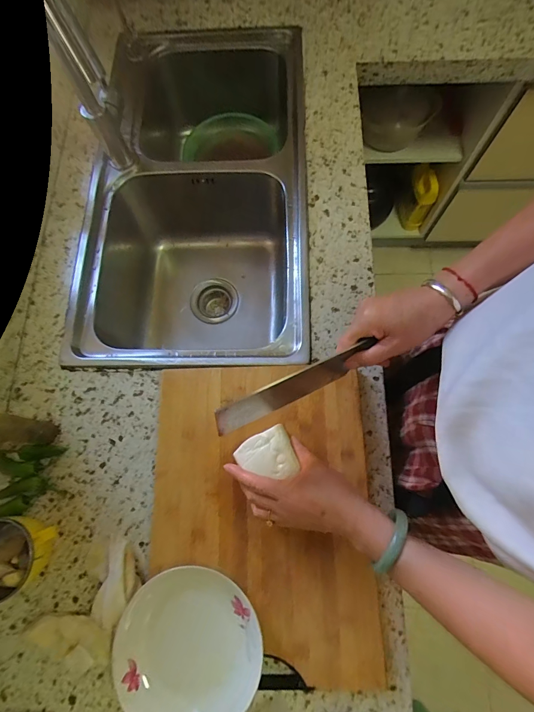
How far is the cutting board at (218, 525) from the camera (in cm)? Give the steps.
Endpoints: (349, 375), (349, 689)
Physical size ~ 43.1 cm
Size in the image = 689 - 375 = 314 px
Focal length ~ 350 px
Depth = focal length * physical size / size in the image = 350 * 43.1 / 314 = 48.0 cm
